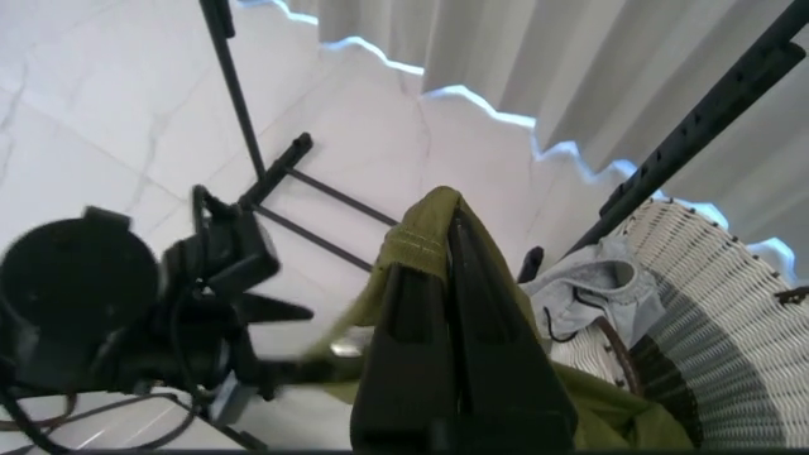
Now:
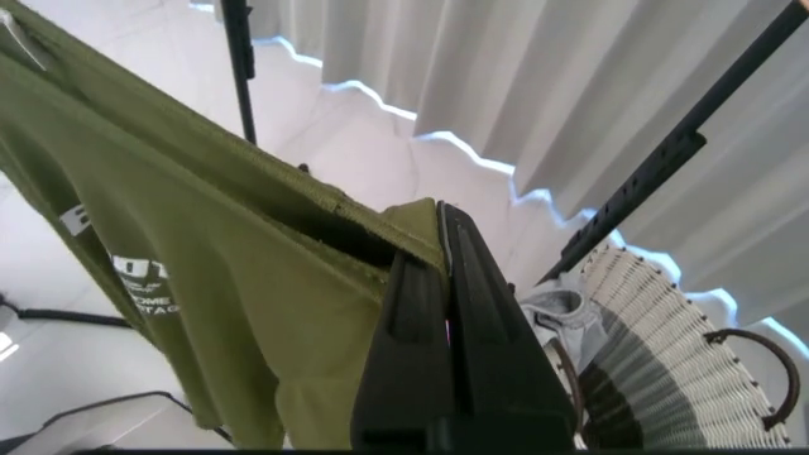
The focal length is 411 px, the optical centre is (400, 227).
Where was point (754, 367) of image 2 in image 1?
out of view
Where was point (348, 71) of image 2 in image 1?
[346, 27]
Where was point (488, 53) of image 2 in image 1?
out of view
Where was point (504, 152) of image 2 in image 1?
[524, 104]
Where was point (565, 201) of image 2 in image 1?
[594, 153]
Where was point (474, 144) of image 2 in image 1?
[489, 98]
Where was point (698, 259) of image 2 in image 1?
[748, 209]
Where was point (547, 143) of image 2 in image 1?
[572, 88]
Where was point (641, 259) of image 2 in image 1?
[692, 212]
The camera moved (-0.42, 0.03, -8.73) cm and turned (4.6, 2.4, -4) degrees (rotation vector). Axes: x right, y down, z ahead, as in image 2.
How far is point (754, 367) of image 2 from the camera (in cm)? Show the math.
Match in image 1: out of view, so can't triangulate
Depth by eye ≈ 119.2 cm
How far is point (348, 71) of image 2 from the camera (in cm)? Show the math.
Match in image 1: (346, 27)
Lens distortion: small
Without the rotation = (346, 27) rotated by (-4.6, -2.4, 4) degrees = (343, 62)
Shift in y = 62 - 71 = -9 px, too small to triangulate
Depth by eye ≈ 153.7 cm
